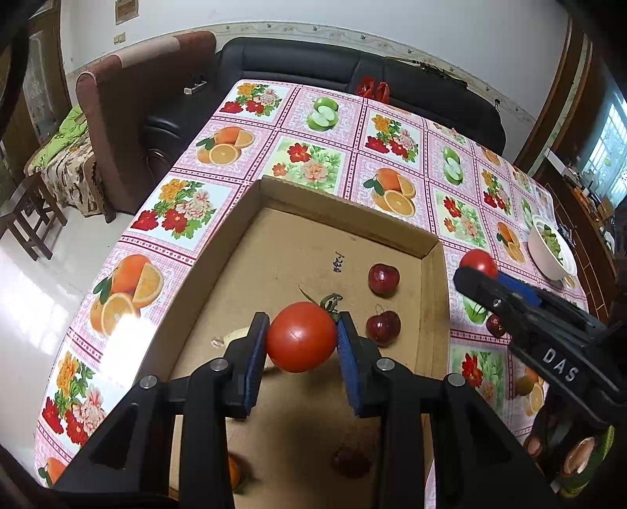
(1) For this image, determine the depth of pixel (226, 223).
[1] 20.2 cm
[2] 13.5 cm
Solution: 1
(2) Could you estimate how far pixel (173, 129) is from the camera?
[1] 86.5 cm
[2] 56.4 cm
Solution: 1
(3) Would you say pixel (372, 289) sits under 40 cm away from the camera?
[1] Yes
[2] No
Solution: 1
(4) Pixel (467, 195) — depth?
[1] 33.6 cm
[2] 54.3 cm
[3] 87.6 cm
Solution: 1
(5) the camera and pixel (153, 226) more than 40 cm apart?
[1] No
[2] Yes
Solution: 1
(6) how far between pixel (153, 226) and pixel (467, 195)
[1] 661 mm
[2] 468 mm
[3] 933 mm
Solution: 2
